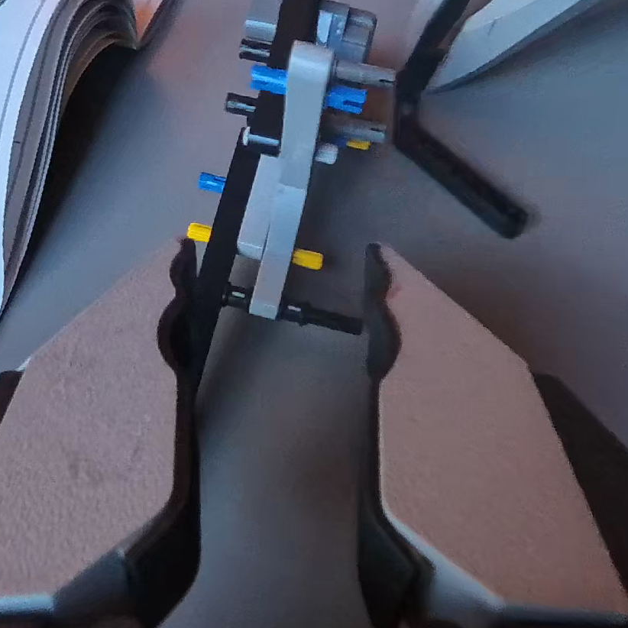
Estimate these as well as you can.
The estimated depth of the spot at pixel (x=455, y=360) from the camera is 9.7 cm.
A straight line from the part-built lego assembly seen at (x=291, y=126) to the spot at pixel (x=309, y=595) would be 11.3 cm long.
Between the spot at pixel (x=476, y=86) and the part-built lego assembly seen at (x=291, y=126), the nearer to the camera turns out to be the part-built lego assembly seen at (x=291, y=126).
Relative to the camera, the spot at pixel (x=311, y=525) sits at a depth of 16.1 cm.
